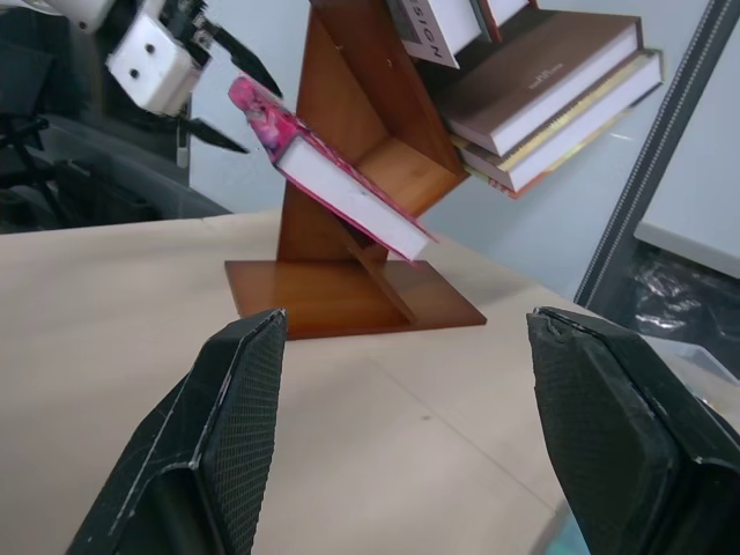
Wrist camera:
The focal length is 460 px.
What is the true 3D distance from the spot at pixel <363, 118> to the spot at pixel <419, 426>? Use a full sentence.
The spot at pixel <419, 426> lies at a distance from the spot at pixel <363, 118> of about 37.0 cm.
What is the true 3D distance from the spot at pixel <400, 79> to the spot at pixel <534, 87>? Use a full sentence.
The spot at pixel <534, 87> lies at a distance from the spot at pixel <400, 79> of about 12.0 cm.
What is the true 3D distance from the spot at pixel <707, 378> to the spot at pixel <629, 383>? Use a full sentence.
The spot at pixel <629, 383> lies at a distance from the spot at pixel <707, 378> of about 59.7 cm.
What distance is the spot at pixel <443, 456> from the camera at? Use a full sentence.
The spot at pixel <443, 456> lies at roughly 36.1 cm from the camera.
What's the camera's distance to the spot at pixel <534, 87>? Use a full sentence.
Measured from the camera, the spot at pixel <534, 87> is 38.6 cm away.
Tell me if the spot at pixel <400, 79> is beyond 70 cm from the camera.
no
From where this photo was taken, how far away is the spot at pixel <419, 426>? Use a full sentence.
In camera coordinates, the spot at pixel <419, 426> has a depth of 38.6 cm.
